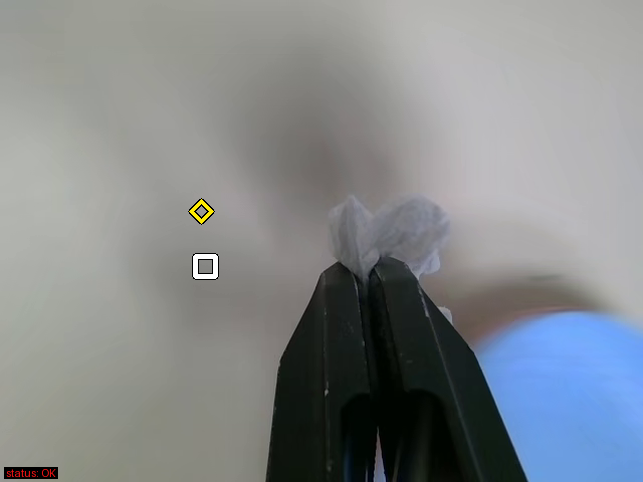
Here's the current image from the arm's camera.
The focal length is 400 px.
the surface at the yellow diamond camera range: 0.128 meters
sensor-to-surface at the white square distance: 0.126 meters
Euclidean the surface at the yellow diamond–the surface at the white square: 0.018 meters
